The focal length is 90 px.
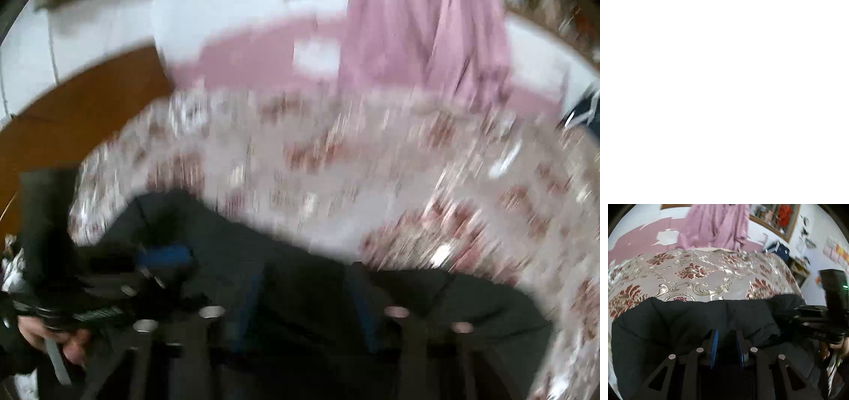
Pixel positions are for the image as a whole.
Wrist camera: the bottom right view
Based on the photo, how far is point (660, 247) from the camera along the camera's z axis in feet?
1.79

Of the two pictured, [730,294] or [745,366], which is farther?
[730,294]

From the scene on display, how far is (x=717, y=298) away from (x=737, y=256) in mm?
666

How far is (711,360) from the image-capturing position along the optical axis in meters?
0.07

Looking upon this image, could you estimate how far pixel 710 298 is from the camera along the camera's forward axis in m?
0.23

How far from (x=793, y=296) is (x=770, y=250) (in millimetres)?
1048

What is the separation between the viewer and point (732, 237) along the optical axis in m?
0.70

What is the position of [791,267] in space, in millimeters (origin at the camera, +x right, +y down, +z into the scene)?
(822, -535, 890)

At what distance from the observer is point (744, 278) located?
32.0 centimetres

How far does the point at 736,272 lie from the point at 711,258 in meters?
0.28

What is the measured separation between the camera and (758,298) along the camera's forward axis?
275 mm

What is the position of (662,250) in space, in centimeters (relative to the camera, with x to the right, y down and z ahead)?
(-59.1, -54.4, 57.4)

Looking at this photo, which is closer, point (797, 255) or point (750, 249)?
point (750, 249)

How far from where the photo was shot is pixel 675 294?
8.60 inches

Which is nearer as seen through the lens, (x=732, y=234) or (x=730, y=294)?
(x=730, y=294)

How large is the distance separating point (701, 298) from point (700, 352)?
6.97 inches

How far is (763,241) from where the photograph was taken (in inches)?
35.38
